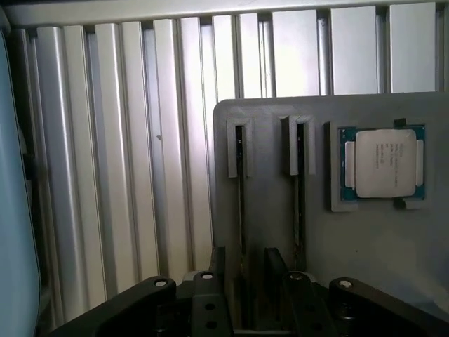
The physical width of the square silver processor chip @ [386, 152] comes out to 1.5 inches.
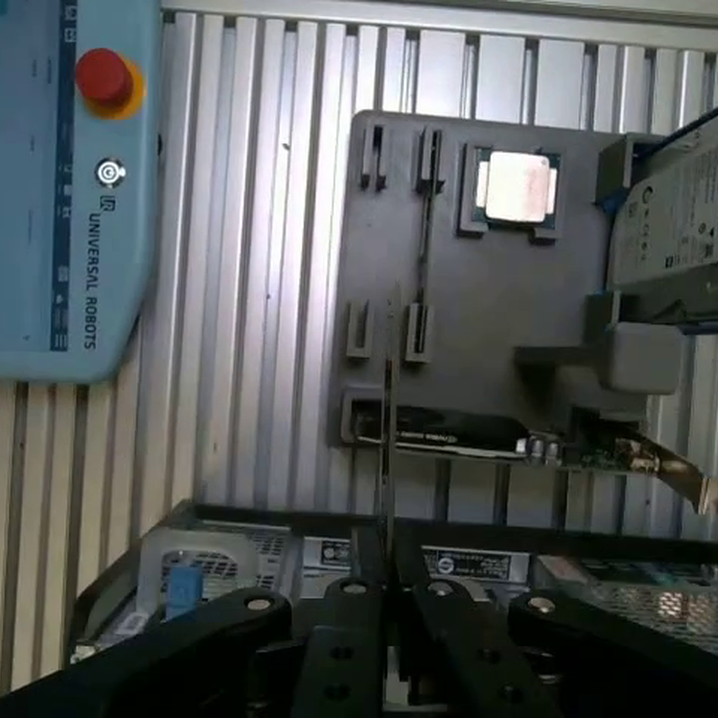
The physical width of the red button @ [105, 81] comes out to 1.2 inches.
